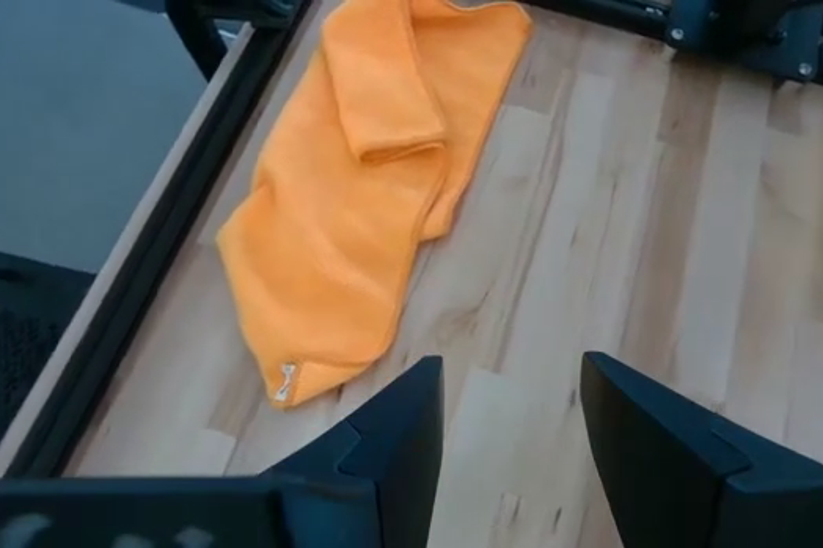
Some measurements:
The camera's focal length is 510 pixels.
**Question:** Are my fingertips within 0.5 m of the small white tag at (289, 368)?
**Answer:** yes

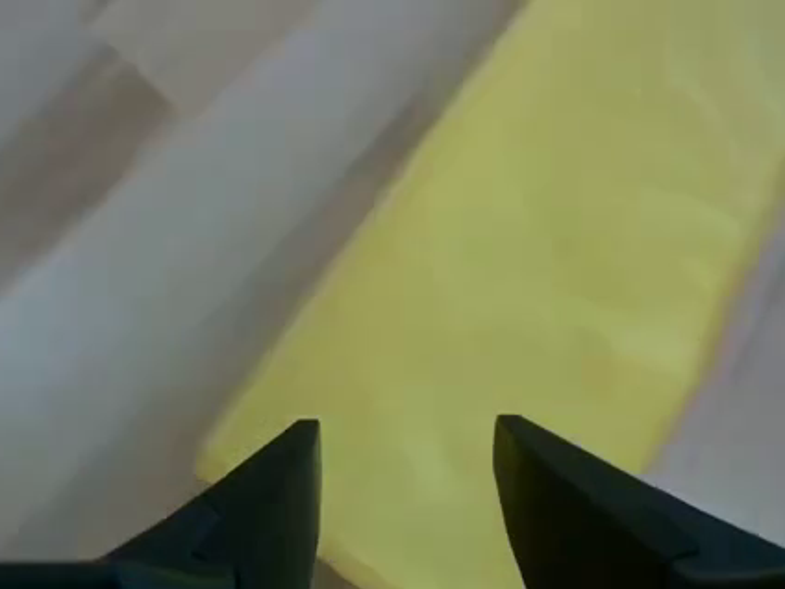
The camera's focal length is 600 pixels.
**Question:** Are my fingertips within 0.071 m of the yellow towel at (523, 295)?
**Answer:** no

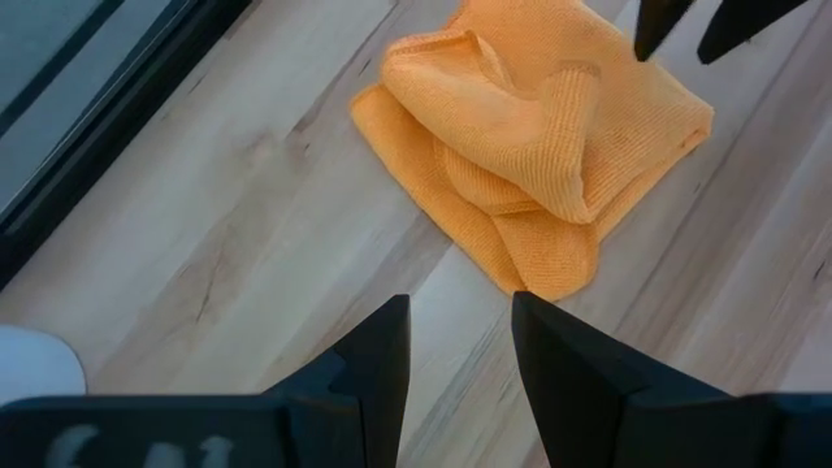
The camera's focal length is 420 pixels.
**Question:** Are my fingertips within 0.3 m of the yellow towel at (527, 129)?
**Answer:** yes

